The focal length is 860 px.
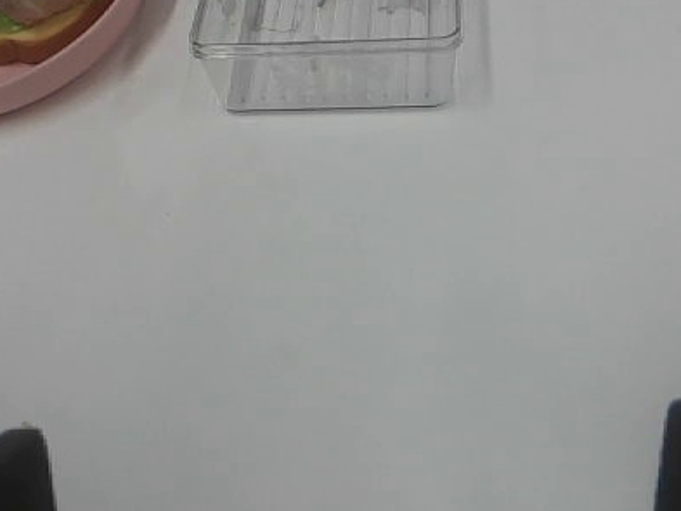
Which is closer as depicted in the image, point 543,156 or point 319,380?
point 319,380

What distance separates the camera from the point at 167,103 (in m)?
0.462

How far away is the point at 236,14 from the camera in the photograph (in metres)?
0.479

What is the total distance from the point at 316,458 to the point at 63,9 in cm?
28.8

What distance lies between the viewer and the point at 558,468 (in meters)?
0.329

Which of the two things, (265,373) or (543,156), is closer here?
(265,373)

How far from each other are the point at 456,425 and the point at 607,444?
0.057m

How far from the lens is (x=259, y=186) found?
1.388 ft

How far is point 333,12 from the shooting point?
0.490 metres

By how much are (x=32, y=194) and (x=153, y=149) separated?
6.4 cm

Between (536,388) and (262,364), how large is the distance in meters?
0.113

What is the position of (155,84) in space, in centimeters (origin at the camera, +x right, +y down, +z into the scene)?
(-10.1, -9.3, 47.1)

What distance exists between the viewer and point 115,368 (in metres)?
0.374

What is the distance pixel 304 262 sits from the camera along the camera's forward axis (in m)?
0.395

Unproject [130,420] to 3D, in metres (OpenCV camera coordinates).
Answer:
(-0.087, 0.068, 0.359)

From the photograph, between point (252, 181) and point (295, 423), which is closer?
point (295, 423)

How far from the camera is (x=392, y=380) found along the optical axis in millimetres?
356
